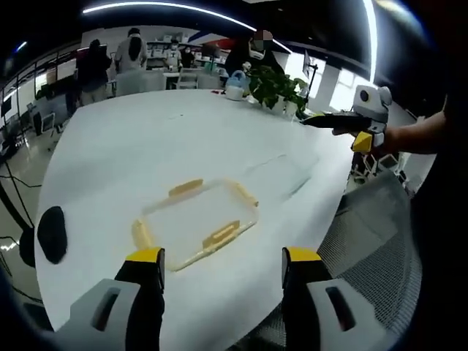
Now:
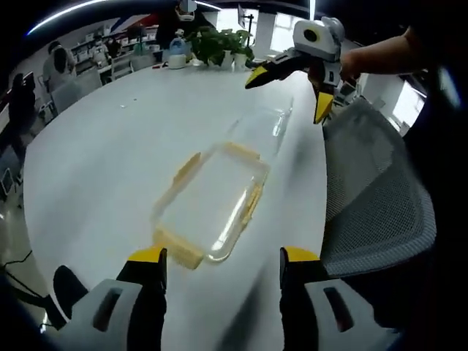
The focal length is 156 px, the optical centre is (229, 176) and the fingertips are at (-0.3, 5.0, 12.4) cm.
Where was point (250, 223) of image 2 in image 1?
[214, 254]
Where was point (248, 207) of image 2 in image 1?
[215, 240]
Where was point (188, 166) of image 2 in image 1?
[186, 186]
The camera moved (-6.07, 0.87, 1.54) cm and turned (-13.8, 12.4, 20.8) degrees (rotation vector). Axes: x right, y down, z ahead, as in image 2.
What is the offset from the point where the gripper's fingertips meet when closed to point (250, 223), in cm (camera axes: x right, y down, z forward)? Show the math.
In image 1: (214, 254)
Lens distortion: small
With the camera's turn undone = (214, 254) rotated by (13.8, -12.4, -20.8) degrees = (203, 219)
Parallax in x = 203 − 250 = -47 px
Pixels from centre = 203 − 229 = -26 px
Depth = (focal length × move right − pixels from centre × move ahead) ÷ parallax = (156 × (-6.07) − (-26) × 1.54) ÷ (-47) = (-946.92 − (-40.04)) ÷ (-47) = -906.88 ÷ (-47) = 19.3 cm
Right of the camera ≈ 2.7 cm
Down from the camera ≈ 6.0 cm
From the fingertips = (right, down, depth) − fingertips = (2.7, 6.0, 19.3) − (-0.3, 5.0, 12.4) = (3.0, 1.0, 6.9) cm
If I closed now, would that point be between the fingertips? no
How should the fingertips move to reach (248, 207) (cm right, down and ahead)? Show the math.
In image 1: (215, 240)
Lens distortion: small
With the camera's turn undone = (215, 240) rotated by (13.8, -12.4, -20.8) degrees = (199, 208)
Parallax in x = 199 − 248 = -49 px
Pixels from centre = 199 − 229 = -30 px
Depth = (focal length × move right − pixels from centre × move ahead) ÷ parallax = (156 × (-6.07) − (-30) × 1.54) ÷ (-49) = (-946.92 − (-46.2)) ÷ (-49) = -900.72 ÷ (-49) = 18.4 cm
Right of the camera = (x − centre x) × depth ÷ focal length = (248 − 229) × 18.4 ÷ 156 = 2.2 cm
Down from the camera = (y − centre y) × depth ÷ focal length = (207 − 176) × 18.4 ÷ 156 = 3.7 cm
From the fingertips = (right, down, depth) − fingertips = (2.2, 3.7, 18.4) − (-0.3, 5.0, 12.4) = (2.5, -1.3, 6.0) cm
If I closed now, would that point be between the fingertips? no
